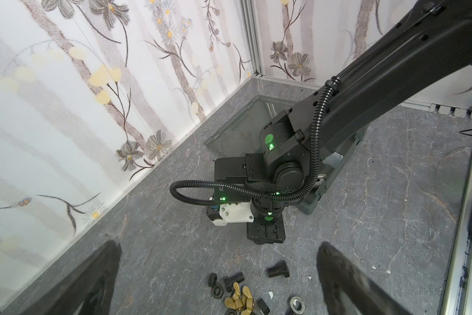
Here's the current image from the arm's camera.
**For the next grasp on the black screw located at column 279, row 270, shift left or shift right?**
Right.

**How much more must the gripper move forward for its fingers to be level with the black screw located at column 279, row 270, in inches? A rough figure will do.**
About 7 in.

